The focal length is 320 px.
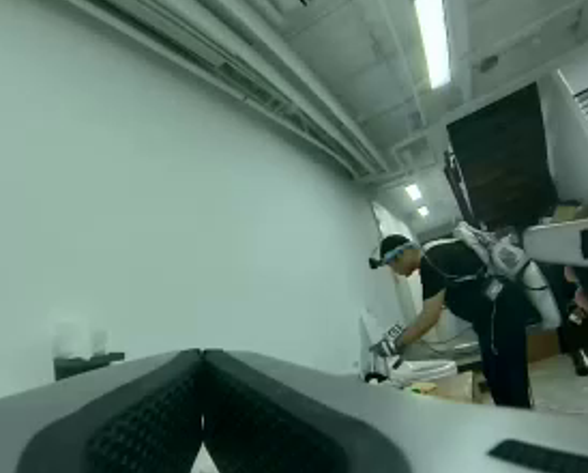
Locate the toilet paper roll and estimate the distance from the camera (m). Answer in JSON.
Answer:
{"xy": [74, 340], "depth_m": 0.759}

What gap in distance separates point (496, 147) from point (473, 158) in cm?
34.4

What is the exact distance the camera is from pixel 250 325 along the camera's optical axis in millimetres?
1531

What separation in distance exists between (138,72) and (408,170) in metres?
4.343

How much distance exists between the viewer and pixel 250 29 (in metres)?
1.573

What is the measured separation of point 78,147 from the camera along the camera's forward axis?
3.018 ft

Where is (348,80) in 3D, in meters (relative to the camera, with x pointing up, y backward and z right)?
(1.454, -2.949, 0.575)

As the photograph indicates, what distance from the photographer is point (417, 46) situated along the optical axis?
8.829ft

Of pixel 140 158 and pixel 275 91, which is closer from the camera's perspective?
pixel 140 158

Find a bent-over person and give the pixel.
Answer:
(466, 293)

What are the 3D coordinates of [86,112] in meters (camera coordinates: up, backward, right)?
(0.462, -0.984, -0.760)

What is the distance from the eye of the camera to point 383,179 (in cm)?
486.2

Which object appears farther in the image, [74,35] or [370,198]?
[370,198]

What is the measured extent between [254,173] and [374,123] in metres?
2.445

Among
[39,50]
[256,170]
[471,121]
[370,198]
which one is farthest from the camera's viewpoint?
[370,198]

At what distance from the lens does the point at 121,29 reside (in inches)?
46.36

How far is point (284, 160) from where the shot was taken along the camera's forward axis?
8.406ft

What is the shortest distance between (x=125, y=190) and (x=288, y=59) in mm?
1386

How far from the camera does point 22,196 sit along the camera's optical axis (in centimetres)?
70.2
